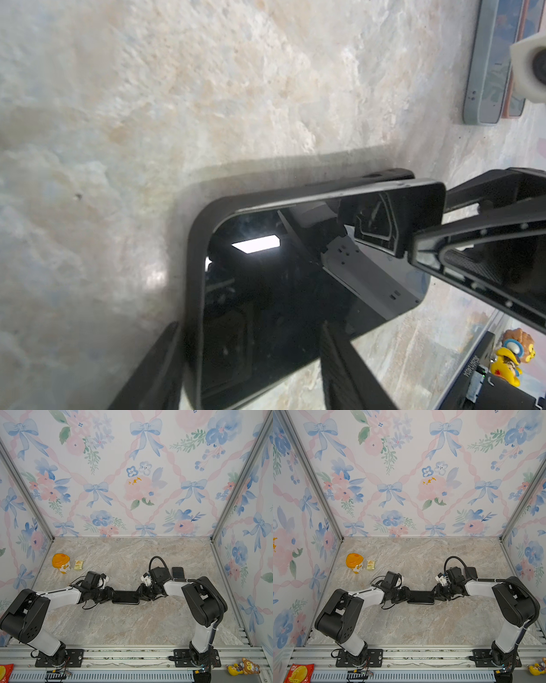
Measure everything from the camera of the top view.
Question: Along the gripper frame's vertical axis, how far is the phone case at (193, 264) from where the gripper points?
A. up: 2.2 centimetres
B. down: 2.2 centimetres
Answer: A

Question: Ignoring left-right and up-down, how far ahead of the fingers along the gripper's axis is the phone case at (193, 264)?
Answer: 0.8 centimetres

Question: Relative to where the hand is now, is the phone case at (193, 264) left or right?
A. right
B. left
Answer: B

